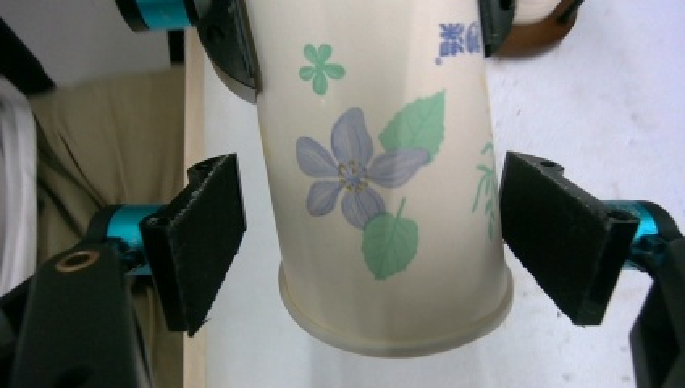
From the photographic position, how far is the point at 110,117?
332 mm

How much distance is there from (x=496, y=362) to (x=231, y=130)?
21.0 centimetres

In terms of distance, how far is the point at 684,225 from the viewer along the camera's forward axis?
0.219 metres

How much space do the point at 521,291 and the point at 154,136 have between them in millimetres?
333

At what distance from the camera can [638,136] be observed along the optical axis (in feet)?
0.785

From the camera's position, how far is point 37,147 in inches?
11.93

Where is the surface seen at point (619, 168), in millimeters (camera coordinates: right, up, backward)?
(184, 16, -231)

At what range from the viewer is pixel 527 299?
0.660 feet

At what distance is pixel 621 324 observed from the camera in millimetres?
199

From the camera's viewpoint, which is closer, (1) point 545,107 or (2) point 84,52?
(1) point 545,107

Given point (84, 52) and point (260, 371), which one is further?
point (84, 52)

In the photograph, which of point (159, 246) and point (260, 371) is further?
point (260, 371)

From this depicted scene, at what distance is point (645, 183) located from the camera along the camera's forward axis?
22.8 cm

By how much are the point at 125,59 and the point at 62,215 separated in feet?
3.086

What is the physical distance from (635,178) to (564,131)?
0.053 meters

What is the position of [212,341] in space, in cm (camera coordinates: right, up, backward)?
(-7.0, -8.0, -18.9)

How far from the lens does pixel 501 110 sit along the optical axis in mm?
242
